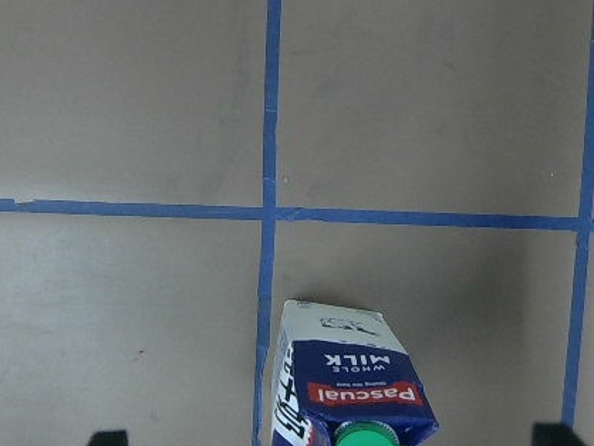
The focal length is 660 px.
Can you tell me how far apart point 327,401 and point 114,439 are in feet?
0.683

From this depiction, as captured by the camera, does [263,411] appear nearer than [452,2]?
No

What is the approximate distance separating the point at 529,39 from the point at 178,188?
279 mm

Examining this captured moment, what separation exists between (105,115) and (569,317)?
38.1 cm

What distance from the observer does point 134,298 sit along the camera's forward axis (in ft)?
1.635

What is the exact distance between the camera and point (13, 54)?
473 mm

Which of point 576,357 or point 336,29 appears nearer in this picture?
point 336,29

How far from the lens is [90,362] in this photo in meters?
0.503

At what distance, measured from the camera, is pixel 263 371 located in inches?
20.03

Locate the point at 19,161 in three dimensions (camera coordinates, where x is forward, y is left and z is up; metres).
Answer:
(0.482, 0.206, 0.046)

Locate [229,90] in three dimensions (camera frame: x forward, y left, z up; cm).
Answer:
(48.1, 5.0, 9.8)

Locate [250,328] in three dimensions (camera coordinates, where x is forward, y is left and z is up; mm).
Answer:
(504, 35, -81)

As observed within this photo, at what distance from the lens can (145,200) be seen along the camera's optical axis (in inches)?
19.26

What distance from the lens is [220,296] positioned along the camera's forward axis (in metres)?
0.500

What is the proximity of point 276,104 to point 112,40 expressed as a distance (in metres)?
0.128

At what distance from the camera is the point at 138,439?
20.17 inches

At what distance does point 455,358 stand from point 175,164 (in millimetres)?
259

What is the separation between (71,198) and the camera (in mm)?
487

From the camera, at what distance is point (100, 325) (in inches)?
19.68

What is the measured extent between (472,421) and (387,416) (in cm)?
22.4
